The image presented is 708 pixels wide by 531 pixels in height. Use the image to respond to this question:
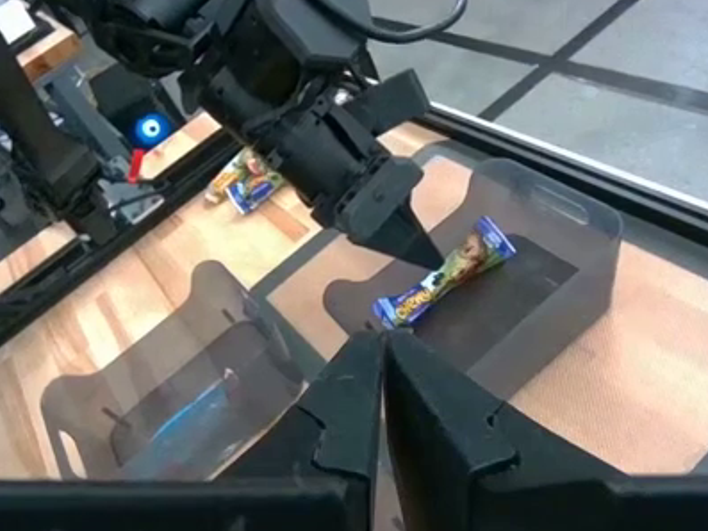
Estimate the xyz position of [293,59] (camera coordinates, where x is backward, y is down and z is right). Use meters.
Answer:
(-0.311, -0.111, -0.033)

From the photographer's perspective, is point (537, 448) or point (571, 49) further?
point (571, 49)

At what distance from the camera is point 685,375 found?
0.401 meters

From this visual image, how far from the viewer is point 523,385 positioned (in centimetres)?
43.5

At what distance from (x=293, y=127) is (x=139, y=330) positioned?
1.193ft

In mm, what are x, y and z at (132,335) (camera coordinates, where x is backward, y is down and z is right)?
(-622, 76, -239)

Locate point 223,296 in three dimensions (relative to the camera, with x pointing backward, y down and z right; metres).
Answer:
(-0.547, 0.029, -0.123)

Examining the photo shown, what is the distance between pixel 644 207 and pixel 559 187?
9.2cm

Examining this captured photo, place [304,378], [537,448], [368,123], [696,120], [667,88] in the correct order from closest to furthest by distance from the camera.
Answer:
[537,448]
[368,123]
[304,378]
[696,120]
[667,88]

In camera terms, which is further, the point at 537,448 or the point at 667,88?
the point at 667,88

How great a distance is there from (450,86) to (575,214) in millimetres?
1924

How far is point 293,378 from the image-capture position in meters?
0.494

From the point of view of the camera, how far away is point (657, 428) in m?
0.385

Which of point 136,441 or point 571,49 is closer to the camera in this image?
point 136,441

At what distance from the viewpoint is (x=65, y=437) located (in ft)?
1.551

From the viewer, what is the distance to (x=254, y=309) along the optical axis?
571mm

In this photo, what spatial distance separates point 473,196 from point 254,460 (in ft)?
1.505

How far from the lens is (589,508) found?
1.64 inches

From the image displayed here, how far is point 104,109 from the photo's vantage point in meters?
1.976

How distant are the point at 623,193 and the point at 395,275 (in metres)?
0.208

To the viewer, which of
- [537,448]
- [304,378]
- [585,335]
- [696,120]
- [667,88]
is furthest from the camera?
[667,88]

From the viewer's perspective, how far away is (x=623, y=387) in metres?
0.410
